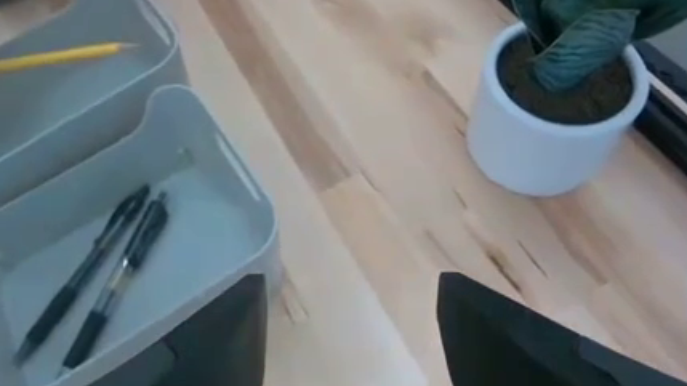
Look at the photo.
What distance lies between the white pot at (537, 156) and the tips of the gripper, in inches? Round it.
10 inches
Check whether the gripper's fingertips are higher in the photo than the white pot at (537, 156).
no
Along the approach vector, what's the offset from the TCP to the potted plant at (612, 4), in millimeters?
146 millimeters
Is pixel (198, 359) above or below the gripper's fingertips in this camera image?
below
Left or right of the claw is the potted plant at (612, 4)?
right
